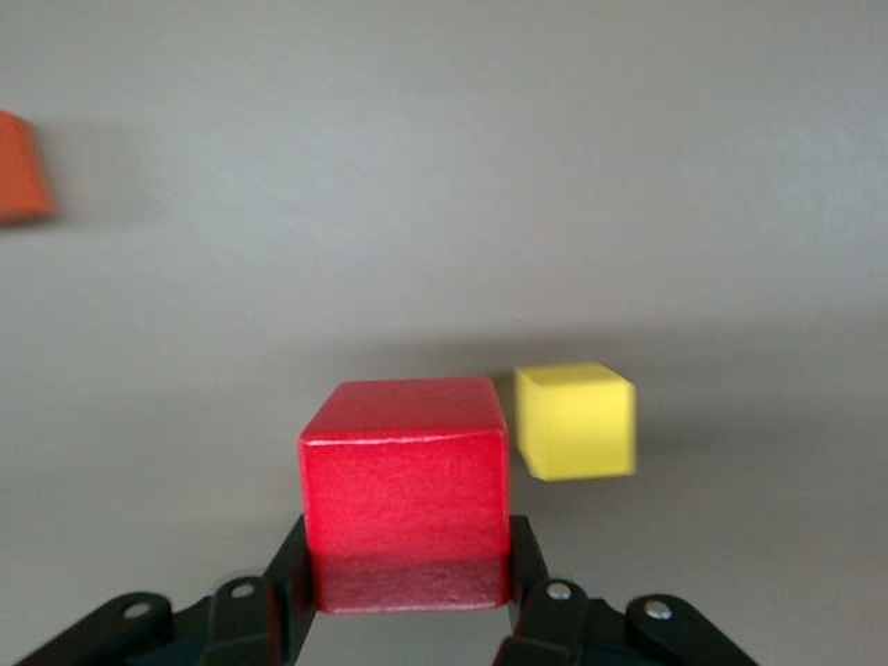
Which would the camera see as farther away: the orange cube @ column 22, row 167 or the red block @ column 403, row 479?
The orange cube
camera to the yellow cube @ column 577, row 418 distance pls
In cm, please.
24.8 cm
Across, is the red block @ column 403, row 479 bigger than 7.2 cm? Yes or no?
No
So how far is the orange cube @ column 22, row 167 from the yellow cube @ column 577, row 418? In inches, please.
11.7 in
